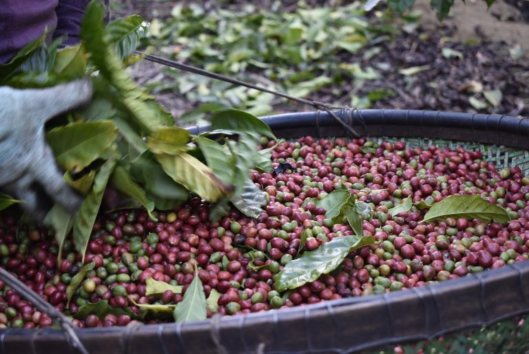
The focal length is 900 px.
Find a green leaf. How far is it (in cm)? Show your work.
Location: (91, 208)
Opposite edges: (76, 249), (108, 160)
Span in the image = √((108 − 76)² + (249 − 160)²) = 95 px
True span ≈ 9.5 cm
Distance = focal length × true span / span in the image = 900 × 9.5 / 95 = 90.0 cm
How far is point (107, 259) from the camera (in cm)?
92.8
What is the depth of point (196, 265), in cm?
92.6
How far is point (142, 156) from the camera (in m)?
0.941
